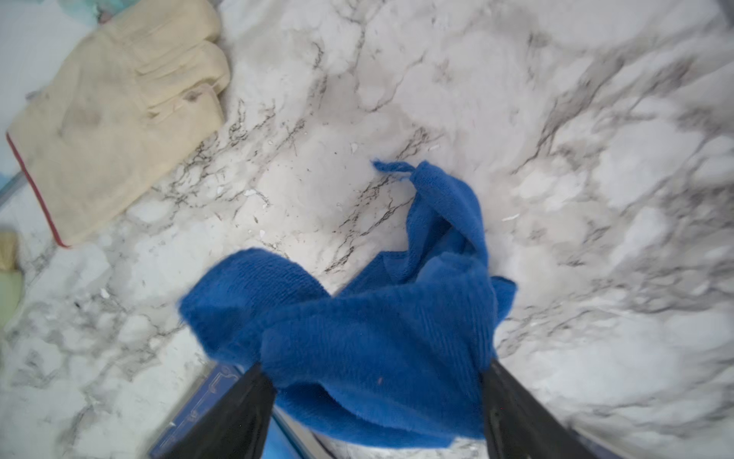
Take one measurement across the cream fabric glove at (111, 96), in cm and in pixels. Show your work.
Physical size ≈ 13.1 cm
Edges: (72, 51), (172, 168)
Size in pixels = √((172 − 72)² + (168 − 51)²) = 154 px
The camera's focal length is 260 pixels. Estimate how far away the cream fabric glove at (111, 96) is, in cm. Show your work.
Depth = focal length × physical size ÷ size in pixels = 260 × 13.1 ÷ 154 = 22.1 cm
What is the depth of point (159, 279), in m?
0.239
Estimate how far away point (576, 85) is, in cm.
15.9
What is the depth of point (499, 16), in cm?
16.6
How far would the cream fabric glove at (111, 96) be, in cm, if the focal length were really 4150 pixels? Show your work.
Depth = focal length × physical size ÷ size in pixels = 4150 × 13.1 ÷ 154 = 353.0 cm
